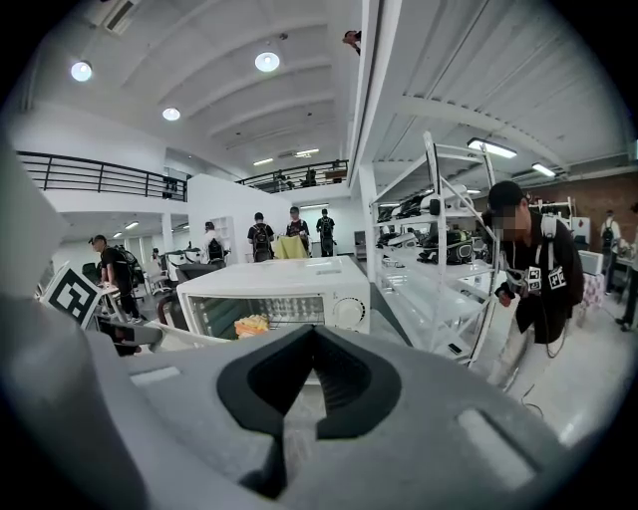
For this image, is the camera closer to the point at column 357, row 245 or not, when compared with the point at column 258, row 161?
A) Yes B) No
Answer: A
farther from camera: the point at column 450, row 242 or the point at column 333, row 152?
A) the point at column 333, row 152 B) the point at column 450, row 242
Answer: A
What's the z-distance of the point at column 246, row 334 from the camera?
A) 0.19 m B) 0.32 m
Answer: B
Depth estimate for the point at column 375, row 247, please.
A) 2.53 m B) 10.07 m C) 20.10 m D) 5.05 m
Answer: A
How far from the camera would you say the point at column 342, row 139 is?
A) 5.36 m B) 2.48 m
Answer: A
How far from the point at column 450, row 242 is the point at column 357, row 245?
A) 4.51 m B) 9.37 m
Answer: A
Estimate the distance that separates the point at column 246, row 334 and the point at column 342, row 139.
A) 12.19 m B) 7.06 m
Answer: B
